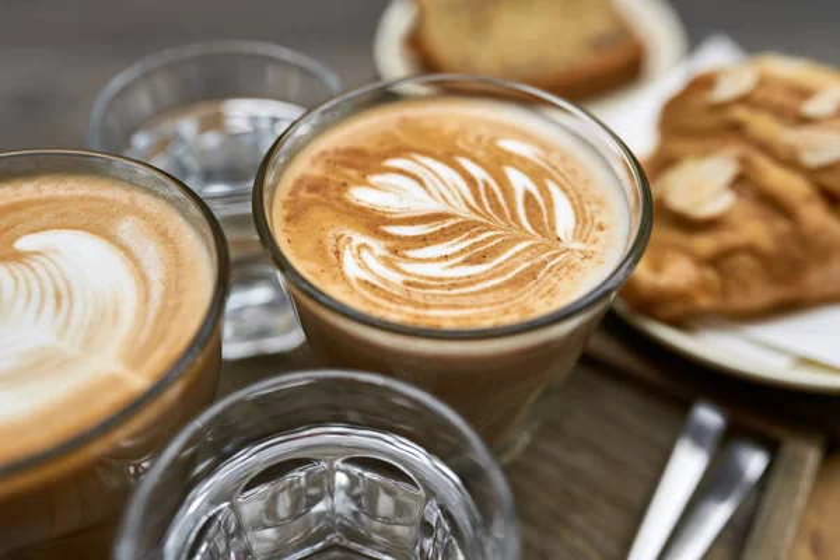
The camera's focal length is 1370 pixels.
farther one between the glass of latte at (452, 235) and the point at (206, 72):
point at (206, 72)
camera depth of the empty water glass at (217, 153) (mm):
424
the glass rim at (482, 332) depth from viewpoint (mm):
275
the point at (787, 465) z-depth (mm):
345
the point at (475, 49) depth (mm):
477
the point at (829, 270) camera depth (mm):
382
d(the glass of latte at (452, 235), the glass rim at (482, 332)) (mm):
40
